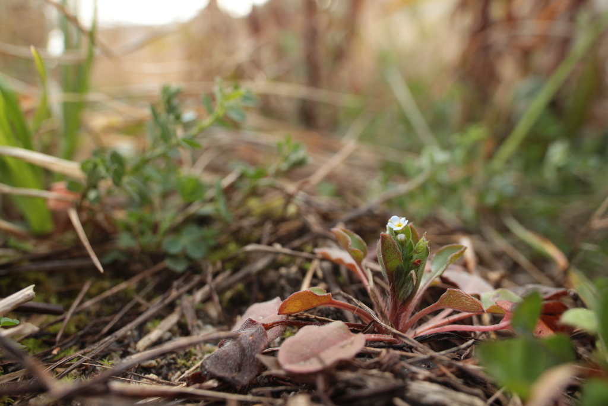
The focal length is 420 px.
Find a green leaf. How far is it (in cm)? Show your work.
Position in the image: (524, 359)
Edges: (483, 365), (573, 351)
Apparent size = √((573 - 483)² + (365 - 351)²) = 91 px
Actual size ≈ 1.6 cm
Distance from the camera = focal length · actual size / apparent size = 420 · 1.6 / 91 = 7.4 cm
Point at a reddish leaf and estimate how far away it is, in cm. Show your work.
Position in the image: (319, 348)
Edges: (278, 359), (363, 335)
Apparent size = √((363 - 278)² + (359 - 335)²) = 88 px
Actual size ≈ 1.9 cm
Distance from the camera = focal length · actual size / apparent size = 420 · 1.9 / 88 = 9.1 cm
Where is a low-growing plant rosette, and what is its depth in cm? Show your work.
Position in the image: (376, 320)
Edges: (203, 361), (512, 293)
Apparent size = √((512 - 203)² + (361 - 293)²) = 316 px
Actual size ≈ 7.9 cm
Distance from the camera = focal length · actual size / apparent size = 420 · 7.9 / 316 = 10.5 cm
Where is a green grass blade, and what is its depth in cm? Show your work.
Position in the image: (44, 96)
Edges: (35, 48), (38, 129)
Apparent size = √((38 - 35)² + (129 - 48)²) = 81 px
Actual size ≈ 3.2 cm
Distance from the camera = focal length · actual size / apparent size = 420 · 3.2 / 81 = 16.6 cm
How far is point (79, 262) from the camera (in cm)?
15.2
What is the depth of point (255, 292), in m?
0.14
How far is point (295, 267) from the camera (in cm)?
15.1
